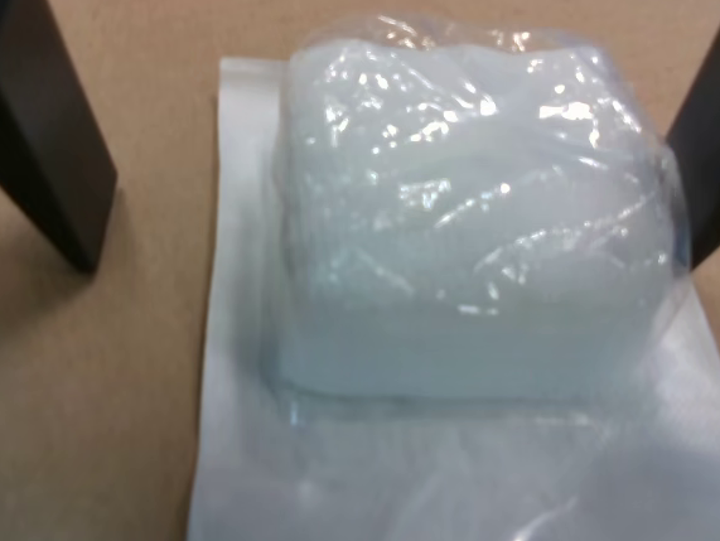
[request] If I'm looking through this camera, how far away is the cotton packet near (x=452, y=308), in inches?
[reply] 3.5
[request] Checking: how far is the surface at (x=126, y=119) from my camera right now, in inches?
[reply] 5.2
[request] The surface at (x=391, y=531) — depth, in inches?
[reply] 3.8
[request] Checking: how far is the cotton packet near (x=452, y=308) from the surface at (x=438, y=160), in inches?
[reply] 0.7
[request] Quick one: depth of the surface at (x=144, y=163), in inches?
[reply] 5.0
[request] Estimate depth: the surface at (x=22, y=497). [inches]
[reply] 3.7
[request] Distance, the surface at (x=22, y=497) to the surface at (x=107, y=404), in inches?
[reply] 0.6
